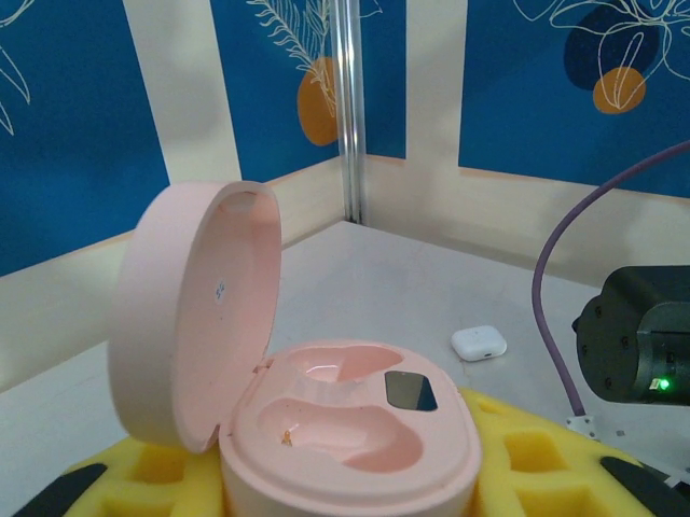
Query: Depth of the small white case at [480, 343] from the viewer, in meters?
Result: 0.493
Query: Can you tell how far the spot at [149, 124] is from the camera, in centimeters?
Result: 57.3
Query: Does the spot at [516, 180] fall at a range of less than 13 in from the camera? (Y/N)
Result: N
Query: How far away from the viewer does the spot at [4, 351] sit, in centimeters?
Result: 50.6
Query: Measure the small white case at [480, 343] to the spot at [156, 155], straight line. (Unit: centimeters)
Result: 49.6
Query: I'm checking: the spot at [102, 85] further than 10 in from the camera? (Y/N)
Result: Y
